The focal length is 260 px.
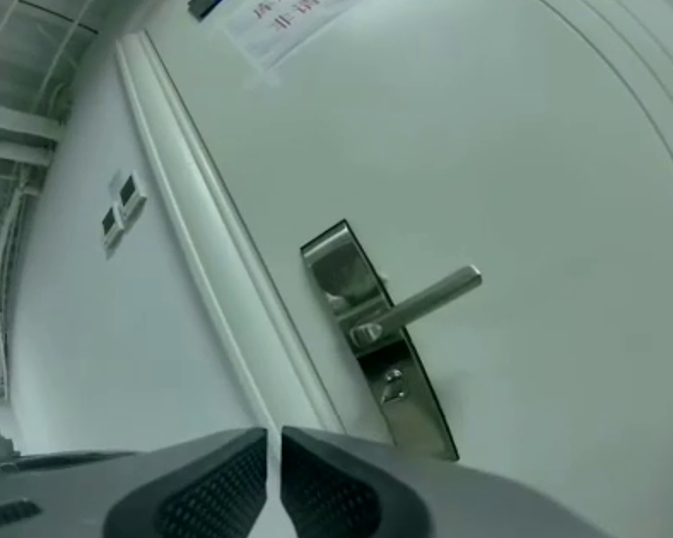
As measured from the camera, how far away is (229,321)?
348 mm

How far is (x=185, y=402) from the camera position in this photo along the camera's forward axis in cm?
40.2

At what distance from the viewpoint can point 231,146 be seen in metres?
0.377

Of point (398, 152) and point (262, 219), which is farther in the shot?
point (262, 219)

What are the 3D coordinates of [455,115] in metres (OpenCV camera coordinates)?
(0.147, -0.182, 0.291)

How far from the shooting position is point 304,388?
33.4cm

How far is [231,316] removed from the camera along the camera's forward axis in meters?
0.350

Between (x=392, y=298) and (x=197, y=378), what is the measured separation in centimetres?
36.4

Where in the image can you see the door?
[578,125]

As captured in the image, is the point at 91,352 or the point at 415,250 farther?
the point at 91,352

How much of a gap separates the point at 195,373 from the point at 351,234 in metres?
0.363

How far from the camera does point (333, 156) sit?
13.05 inches

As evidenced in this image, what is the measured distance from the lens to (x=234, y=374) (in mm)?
370

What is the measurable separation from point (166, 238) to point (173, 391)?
315 millimetres

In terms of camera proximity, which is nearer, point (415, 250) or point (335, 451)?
point (335, 451)

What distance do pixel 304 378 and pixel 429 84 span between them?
1.366 feet

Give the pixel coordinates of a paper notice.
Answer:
(321,5)

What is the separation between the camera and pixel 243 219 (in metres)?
0.367

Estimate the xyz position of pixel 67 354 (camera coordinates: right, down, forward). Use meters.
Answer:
(-0.983, 0.298, 0.593)
